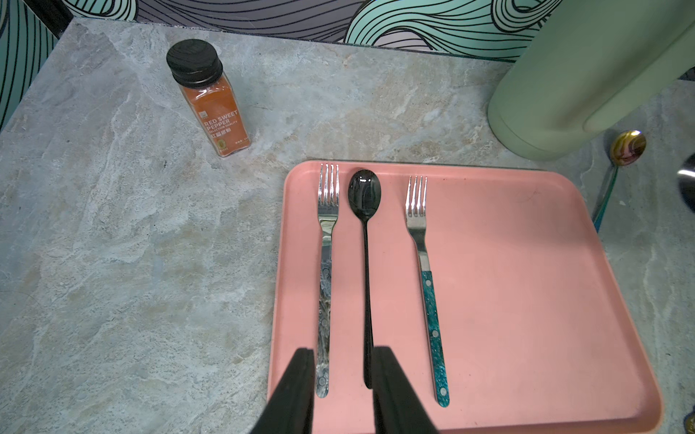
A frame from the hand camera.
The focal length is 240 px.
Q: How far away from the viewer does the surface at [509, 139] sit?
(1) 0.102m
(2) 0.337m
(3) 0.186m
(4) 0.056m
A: (2)
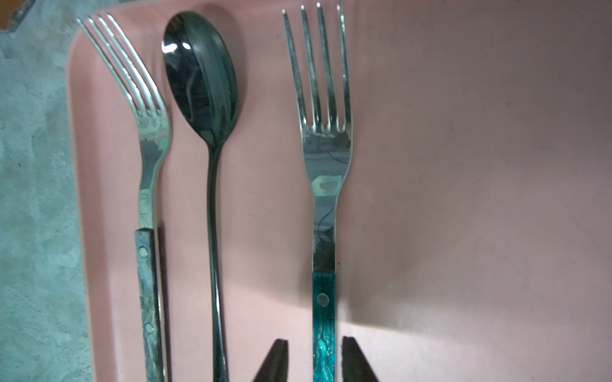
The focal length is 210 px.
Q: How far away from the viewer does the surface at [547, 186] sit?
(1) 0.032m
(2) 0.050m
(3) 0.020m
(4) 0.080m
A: (4)
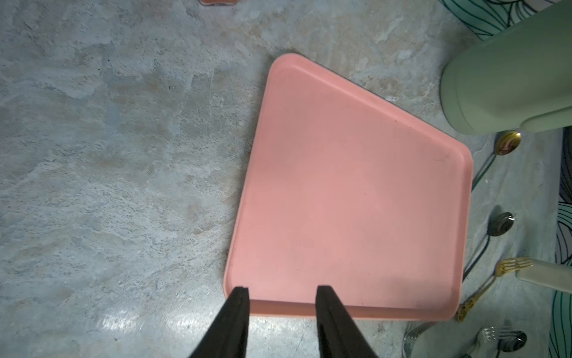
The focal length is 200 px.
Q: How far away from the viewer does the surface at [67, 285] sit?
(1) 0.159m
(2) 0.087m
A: (1)
